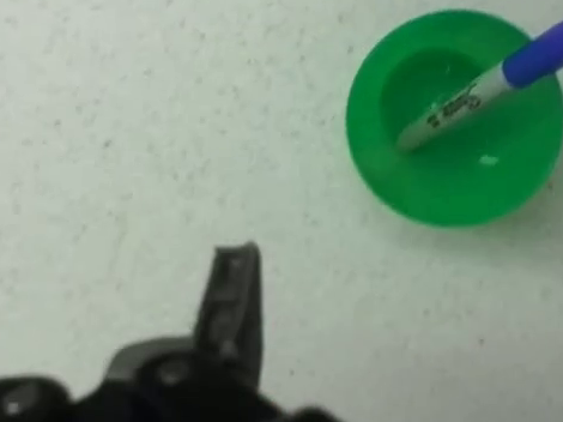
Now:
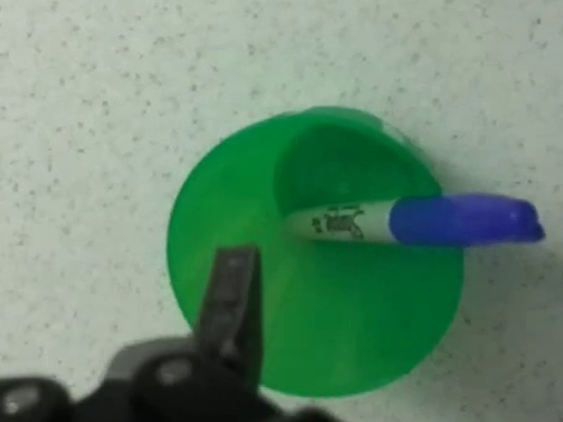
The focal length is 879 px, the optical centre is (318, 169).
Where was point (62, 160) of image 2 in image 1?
[210, 142]
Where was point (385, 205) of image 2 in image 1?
[494, 68]
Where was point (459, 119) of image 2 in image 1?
hidden
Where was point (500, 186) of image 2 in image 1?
hidden
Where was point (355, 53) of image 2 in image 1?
[418, 0]
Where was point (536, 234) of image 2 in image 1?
out of view
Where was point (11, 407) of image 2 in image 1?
on the gripper
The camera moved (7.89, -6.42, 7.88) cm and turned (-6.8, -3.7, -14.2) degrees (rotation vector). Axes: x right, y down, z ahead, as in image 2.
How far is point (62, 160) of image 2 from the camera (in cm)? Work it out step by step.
In image 1: (210, 142)
Lens distortion: small
Without the rotation = (210, 142) rotated by (6.8, 3.7, 14.2) degrees = (289, 19)
Parallax in x = 289 - 62 = 227 px
Pixels from centre = 289 - 318 = -29 px
Depth = (focal length * move right - pixels from centre * move ahead) / parallax = (879 * 7.89 - (-29) * 7.88) / 227 = (6935.31 - (-228.52)) / 227 = 7163.83 / 227 = 31.6 cm
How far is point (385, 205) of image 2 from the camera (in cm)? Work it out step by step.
In image 1: (494, 68)
Lens distortion: small
Without the rotation = (494, 68) rotated by (6.8, 3.7, 14.2) degrees = (591, 14)
Parallax in x = 591 - 385 = 206 px
Pixels from centre = 591 - 318 = 273 px
Depth = (focal length * move right - pixels from centre * move ahead) / parallax = (879 * 7.89 - 273 * 7.88) / 206 = (6935.31 - 2151.24) / 206 = 4784.07 / 206 = 23.2 cm
